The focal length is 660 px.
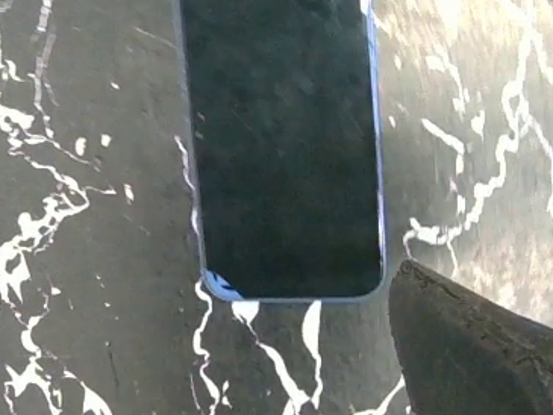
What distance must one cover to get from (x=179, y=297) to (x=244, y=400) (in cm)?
5.0

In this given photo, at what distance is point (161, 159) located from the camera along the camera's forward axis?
0.261m

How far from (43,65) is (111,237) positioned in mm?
77

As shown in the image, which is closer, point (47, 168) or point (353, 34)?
point (353, 34)

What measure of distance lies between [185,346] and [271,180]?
80 millimetres

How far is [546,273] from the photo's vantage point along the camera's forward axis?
244mm

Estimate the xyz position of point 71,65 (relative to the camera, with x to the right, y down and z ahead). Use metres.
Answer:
(-0.084, -0.058, 0.260)

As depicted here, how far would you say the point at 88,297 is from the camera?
0.275 metres

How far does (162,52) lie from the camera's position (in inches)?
9.98

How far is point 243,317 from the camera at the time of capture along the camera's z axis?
0.265 metres

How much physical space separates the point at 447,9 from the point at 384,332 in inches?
4.74

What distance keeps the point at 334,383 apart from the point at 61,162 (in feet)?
0.470

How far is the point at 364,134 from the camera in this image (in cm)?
23.9

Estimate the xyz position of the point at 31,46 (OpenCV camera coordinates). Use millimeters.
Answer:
(-102, -67, 262)

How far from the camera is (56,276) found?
277mm

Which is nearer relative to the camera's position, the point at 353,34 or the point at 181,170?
the point at 353,34

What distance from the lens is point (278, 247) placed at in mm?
250

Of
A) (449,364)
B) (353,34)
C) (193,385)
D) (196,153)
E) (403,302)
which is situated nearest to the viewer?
(449,364)

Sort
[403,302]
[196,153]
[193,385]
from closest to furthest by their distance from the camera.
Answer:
[403,302] → [196,153] → [193,385]

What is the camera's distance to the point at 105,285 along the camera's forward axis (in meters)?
0.273

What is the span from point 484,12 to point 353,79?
0.050 metres

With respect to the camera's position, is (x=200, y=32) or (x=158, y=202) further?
(x=158, y=202)

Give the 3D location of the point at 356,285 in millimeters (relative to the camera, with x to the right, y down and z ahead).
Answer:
(29, 29, 249)
